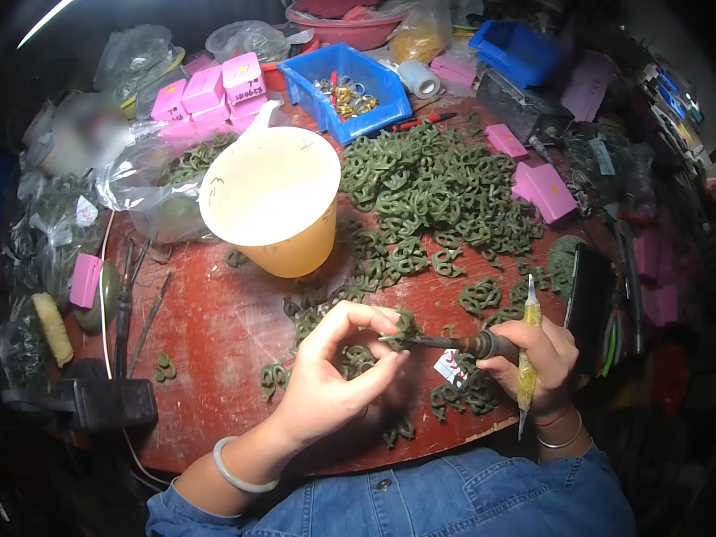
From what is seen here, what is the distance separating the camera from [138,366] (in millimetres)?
253

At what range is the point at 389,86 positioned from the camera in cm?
33.1

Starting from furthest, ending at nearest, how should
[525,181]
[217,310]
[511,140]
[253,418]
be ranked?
[511,140]
[525,181]
[217,310]
[253,418]

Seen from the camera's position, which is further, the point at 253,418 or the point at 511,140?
the point at 511,140

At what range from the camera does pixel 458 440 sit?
247mm

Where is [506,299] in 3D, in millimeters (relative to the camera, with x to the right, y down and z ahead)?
(181, 36, 299)

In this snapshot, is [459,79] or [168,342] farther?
[459,79]

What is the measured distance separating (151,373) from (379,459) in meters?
0.29

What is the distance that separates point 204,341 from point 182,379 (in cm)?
5.8

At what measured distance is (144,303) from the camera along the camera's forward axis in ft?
0.92

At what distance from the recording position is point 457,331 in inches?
11.34

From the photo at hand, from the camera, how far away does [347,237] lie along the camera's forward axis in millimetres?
308

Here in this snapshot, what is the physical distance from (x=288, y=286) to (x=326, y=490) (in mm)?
234

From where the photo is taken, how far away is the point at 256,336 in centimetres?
27.8

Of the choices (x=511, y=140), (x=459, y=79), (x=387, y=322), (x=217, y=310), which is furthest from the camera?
(x=459, y=79)

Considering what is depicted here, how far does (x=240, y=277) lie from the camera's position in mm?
297

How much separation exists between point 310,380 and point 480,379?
182 millimetres

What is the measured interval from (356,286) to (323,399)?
13.9 cm

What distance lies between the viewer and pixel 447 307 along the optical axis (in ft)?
0.96

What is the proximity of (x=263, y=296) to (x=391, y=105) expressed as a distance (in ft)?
0.99

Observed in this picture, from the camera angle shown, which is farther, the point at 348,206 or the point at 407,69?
the point at 407,69

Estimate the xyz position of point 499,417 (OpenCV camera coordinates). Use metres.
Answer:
(0.166, 0.170, 0.256)

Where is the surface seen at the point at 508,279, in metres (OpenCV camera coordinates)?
(0.188, 0.012, 0.308)
